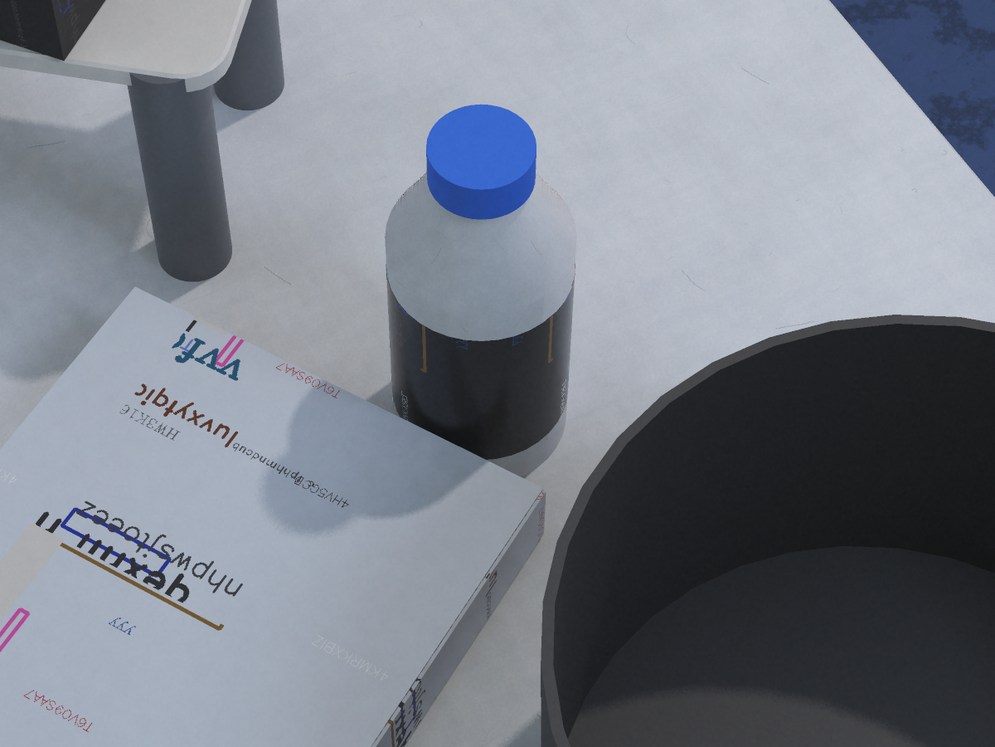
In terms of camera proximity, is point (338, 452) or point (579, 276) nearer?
point (338, 452)

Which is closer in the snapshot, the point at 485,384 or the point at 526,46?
the point at 485,384

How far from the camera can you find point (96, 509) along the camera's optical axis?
70.4cm

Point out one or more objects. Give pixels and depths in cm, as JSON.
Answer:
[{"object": "bottle", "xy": [482, 292], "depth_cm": 66.4}]

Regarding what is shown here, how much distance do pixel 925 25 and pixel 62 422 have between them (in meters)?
1.288

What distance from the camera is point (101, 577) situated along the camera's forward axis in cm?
69.1

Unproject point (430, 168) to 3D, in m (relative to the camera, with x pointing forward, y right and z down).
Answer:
(0.648, -0.018, -0.056)

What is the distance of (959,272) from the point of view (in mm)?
790

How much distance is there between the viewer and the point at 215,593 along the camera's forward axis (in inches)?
27.09

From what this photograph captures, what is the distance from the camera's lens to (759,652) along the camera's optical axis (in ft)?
2.307

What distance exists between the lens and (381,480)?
0.710m

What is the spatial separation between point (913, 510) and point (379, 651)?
163 millimetres

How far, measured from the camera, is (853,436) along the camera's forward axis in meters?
0.676

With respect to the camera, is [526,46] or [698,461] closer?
[698,461]

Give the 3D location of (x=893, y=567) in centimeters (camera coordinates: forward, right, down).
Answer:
(72.0, 11.9, 5.8)

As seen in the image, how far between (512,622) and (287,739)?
8.6 cm

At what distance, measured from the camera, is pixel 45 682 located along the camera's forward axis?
67.2 cm

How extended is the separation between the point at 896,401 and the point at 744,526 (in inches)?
2.59
